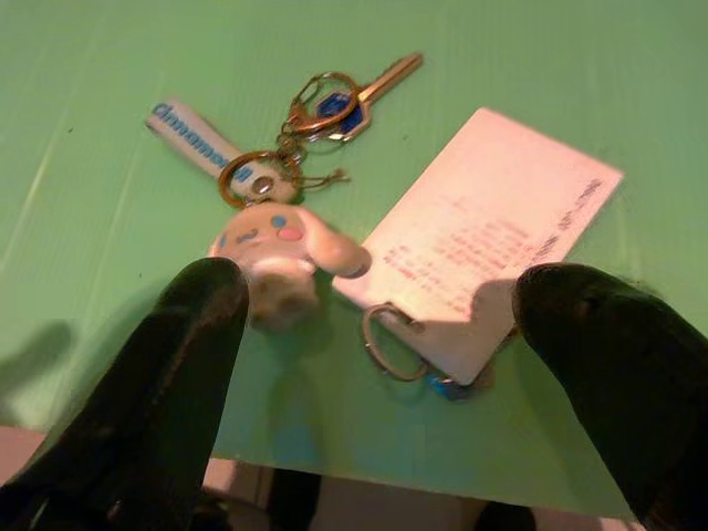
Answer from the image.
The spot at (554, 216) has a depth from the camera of 133 millimetres.
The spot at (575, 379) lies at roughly 86 millimetres from the camera.
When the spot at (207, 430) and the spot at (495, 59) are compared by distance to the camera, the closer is the spot at (207, 430).
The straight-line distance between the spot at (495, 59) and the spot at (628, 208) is 74 millimetres.
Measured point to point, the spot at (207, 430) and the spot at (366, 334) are 65 millimetres apart.
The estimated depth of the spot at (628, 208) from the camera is 133 millimetres.
